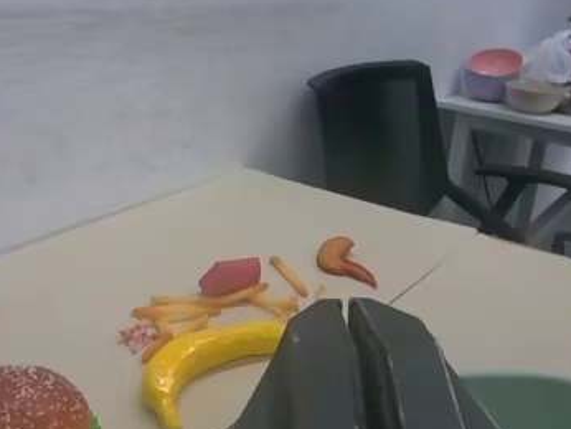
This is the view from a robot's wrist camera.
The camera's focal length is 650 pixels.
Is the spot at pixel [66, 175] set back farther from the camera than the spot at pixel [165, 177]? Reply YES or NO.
NO.
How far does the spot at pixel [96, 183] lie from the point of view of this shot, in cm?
About 80.9 cm.
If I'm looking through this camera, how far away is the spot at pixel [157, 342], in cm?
About 54.0 cm.
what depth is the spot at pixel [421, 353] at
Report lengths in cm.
About 7.3 cm.
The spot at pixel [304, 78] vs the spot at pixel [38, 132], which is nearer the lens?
The spot at pixel [38, 132].
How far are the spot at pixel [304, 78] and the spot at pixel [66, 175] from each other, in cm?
About 46.6 cm.
